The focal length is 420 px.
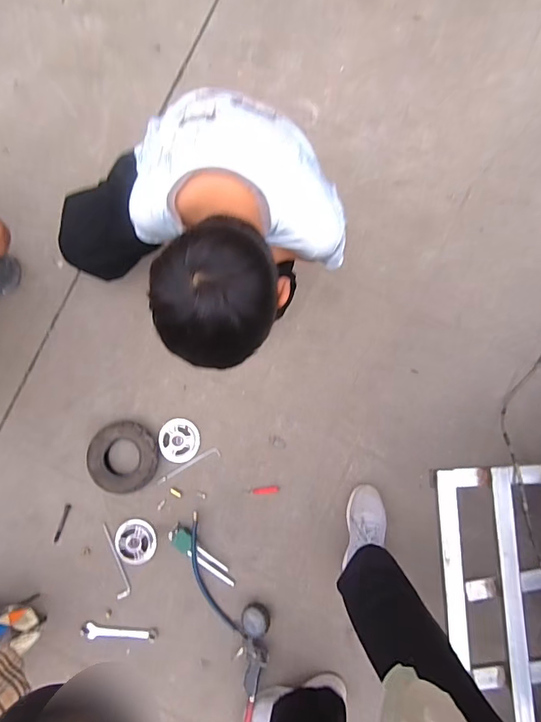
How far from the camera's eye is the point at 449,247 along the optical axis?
115.1 cm

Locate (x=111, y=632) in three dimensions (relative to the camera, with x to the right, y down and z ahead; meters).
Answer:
(-0.417, 0.713, 1.104)

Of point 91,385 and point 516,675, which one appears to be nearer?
point 516,675

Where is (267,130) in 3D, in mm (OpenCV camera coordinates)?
(-5, -369, 675)

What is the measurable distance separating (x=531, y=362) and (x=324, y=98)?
0.950 meters

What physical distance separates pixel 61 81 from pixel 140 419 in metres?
1.078

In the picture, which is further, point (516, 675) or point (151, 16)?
point (151, 16)

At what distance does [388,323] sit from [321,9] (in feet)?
3.226

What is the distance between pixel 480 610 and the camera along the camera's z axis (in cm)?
90.3

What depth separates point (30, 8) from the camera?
1.344 meters

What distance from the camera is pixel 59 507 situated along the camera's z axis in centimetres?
114.7

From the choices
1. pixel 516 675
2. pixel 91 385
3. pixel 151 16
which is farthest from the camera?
pixel 151 16

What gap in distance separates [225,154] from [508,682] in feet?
3.779

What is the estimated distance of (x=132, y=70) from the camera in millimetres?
1296

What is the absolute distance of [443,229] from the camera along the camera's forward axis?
1.162m

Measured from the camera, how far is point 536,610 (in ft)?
3.009

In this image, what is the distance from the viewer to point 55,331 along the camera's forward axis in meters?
1.215

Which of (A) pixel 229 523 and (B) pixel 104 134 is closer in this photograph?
(A) pixel 229 523

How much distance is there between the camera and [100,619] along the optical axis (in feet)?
3.639

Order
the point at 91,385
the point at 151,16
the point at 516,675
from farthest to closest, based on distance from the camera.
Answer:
the point at 151,16, the point at 91,385, the point at 516,675

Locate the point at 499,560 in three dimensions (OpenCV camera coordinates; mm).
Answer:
(487, 423, 894)

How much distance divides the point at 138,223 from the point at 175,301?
0.289 m

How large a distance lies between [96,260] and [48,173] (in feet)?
1.361
